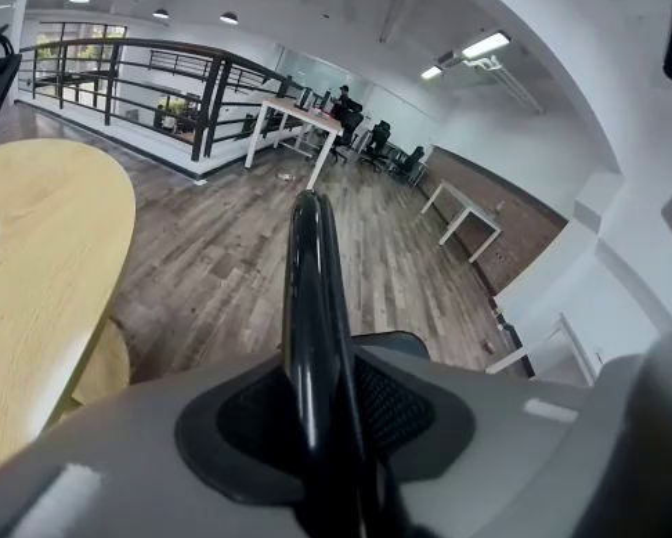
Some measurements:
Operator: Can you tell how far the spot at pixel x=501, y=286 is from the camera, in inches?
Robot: about 97.1 in
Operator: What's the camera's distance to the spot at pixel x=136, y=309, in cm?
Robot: about 66.0 cm
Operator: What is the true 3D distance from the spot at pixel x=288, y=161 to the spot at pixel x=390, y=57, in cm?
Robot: about 478.1 cm
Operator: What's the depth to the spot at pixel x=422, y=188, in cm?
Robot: about 550.6 cm
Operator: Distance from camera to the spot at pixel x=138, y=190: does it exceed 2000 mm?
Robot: no
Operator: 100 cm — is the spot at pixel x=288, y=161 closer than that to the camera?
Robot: no
